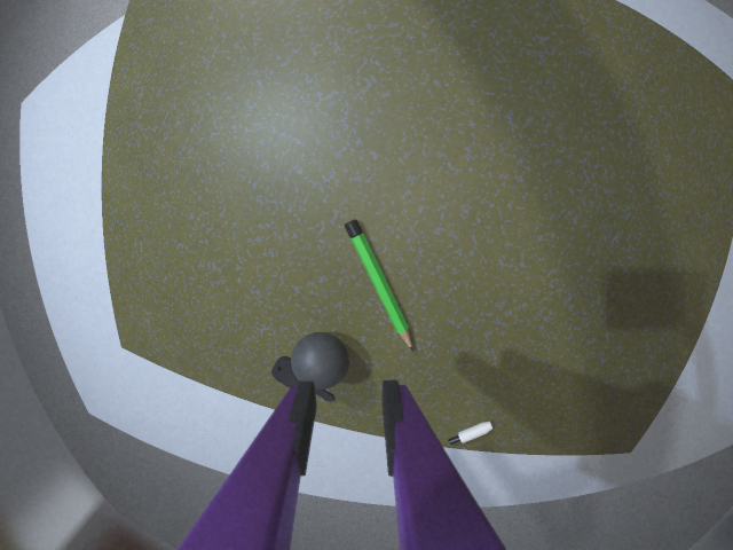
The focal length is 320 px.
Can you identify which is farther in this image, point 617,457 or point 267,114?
point 617,457

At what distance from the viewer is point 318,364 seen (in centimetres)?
19.0

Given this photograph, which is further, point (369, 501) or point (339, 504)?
point (339, 504)

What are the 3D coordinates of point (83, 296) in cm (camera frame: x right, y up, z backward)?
(-34.4, -2.6, -27.6)

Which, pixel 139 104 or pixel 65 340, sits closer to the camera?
pixel 139 104

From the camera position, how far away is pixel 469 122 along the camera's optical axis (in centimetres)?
16.7

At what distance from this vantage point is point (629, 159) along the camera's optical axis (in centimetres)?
15.1

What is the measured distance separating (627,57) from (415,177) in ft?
0.597

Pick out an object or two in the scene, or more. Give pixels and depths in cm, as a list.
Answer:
- key (290,379): 24.1 cm
- ball (320,360): 19.1 cm
- plug (472,432): 22.4 cm
- pencil (378,280): 19.8 cm

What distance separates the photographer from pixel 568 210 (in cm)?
17.1

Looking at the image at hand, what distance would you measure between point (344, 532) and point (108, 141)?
2.278 meters

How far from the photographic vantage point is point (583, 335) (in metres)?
0.193

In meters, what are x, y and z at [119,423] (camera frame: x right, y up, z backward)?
(-0.383, -0.230, -0.350)

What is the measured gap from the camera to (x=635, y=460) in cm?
22.4

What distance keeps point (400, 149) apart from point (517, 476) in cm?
31.2

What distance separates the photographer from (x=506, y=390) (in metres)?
0.217

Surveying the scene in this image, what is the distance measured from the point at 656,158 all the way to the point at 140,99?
0.402m

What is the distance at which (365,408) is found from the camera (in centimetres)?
24.2
